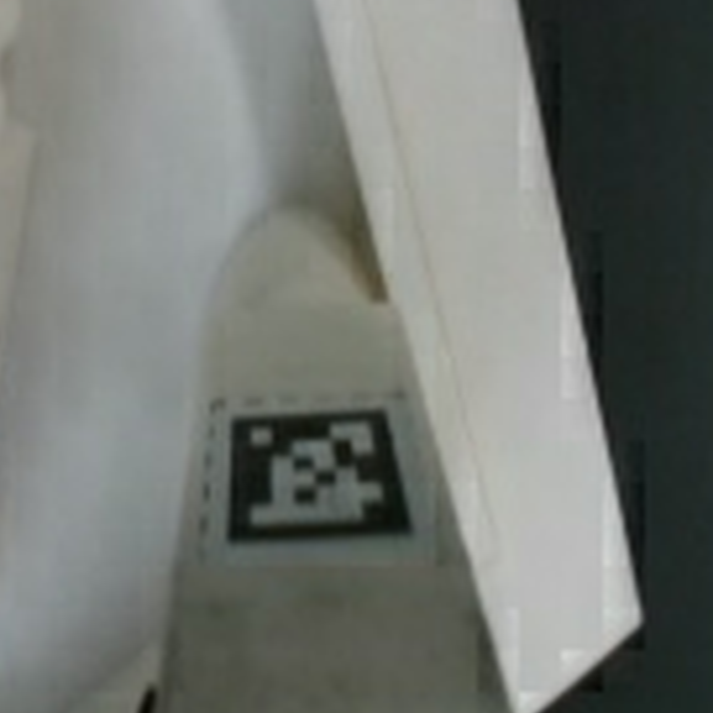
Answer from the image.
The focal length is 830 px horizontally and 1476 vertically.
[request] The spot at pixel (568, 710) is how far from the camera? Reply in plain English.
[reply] Relative to the camera, the spot at pixel (568, 710) sits at a depth of 0.194m.
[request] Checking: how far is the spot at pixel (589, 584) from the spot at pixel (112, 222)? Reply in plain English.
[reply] Measured in 3D, the distance from the spot at pixel (589, 584) to the spot at pixel (112, 222) is 0.096m.
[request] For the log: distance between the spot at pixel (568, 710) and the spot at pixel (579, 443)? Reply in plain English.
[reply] distance from the spot at pixel (568, 710) to the spot at pixel (579, 443) is roughly 0.060m
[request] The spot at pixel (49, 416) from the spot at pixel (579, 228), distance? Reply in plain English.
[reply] The straight-line distance between the spot at pixel (49, 416) and the spot at pixel (579, 228) is 0.108m.
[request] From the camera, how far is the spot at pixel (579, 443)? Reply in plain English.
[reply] From the lens, the spot at pixel (579, 443) is about 0.148m away.
